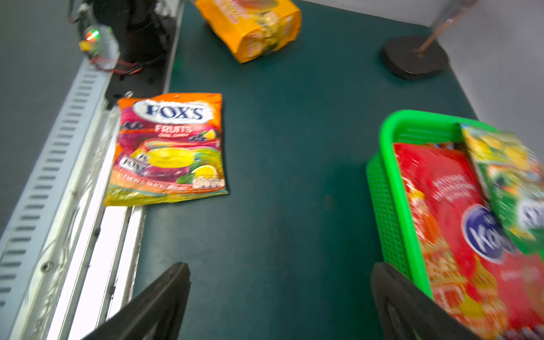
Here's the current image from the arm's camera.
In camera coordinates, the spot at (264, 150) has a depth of 33.7 centimeters.
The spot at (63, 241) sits 22.1 centimeters from the camera.
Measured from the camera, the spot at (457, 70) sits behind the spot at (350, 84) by 9.3 centimeters.
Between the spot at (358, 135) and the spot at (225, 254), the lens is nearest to the spot at (225, 254).
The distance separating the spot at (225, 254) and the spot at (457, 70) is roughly 76.4 centimeters.
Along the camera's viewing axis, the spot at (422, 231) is 24.4 centimeters out.
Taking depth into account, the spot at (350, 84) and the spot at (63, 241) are 55.8 centimeters apart.
